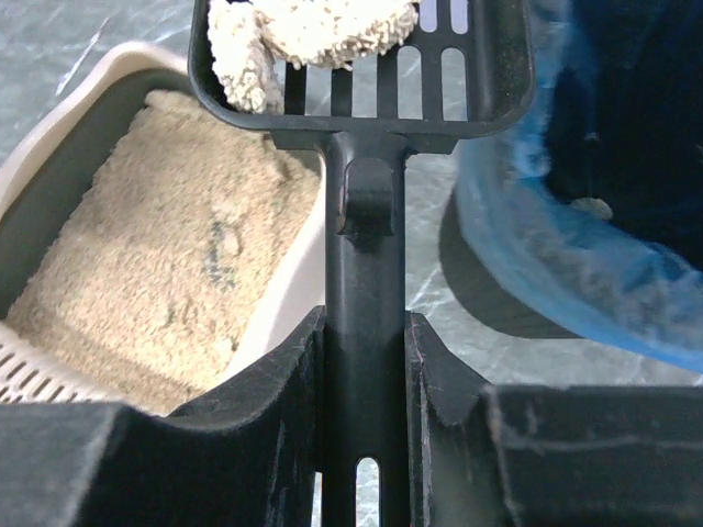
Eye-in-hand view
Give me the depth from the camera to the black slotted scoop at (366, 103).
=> 160 millimeters
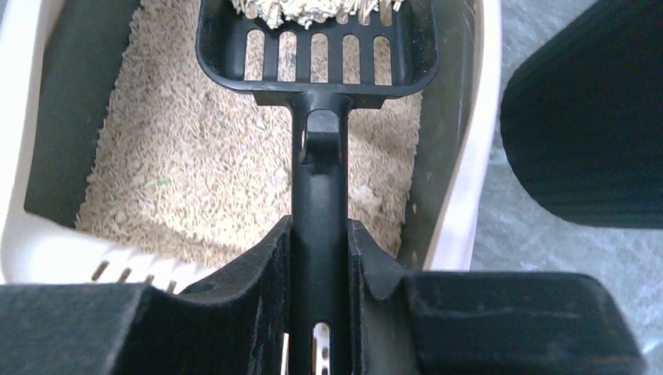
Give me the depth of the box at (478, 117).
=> 183 millimeters
